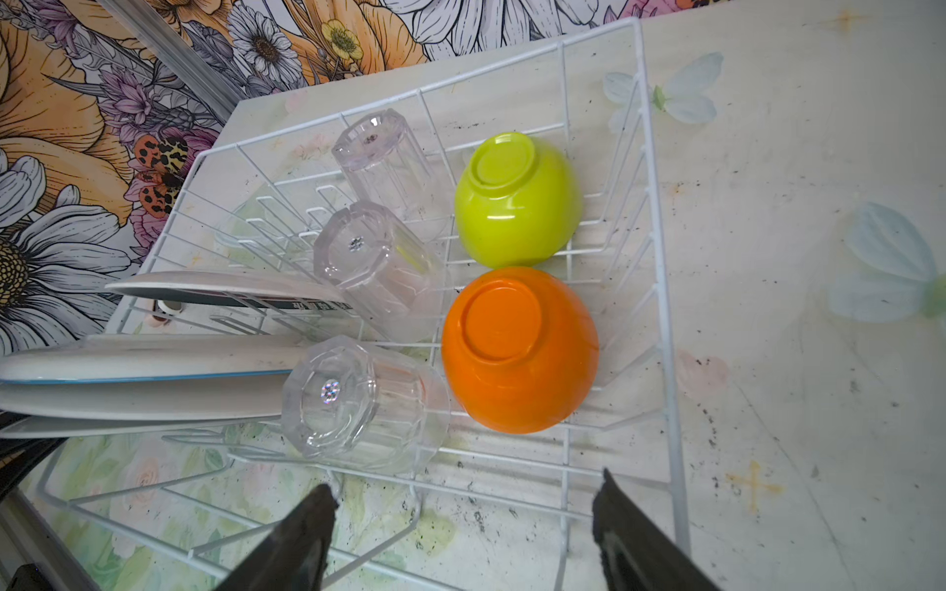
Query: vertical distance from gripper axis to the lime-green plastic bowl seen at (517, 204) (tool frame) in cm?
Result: Up 4.7 centimetres.
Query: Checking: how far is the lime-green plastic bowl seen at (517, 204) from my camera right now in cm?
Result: 23.1 centimetres.
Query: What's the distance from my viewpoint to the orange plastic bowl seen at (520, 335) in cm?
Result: 18.9 centimetres.
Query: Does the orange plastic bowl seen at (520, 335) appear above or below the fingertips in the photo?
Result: Above.
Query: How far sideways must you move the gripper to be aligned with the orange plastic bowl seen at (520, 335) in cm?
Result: Right 3.4 centimetres.
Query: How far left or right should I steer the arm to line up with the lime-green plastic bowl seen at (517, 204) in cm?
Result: Right 4.0 centimetres.
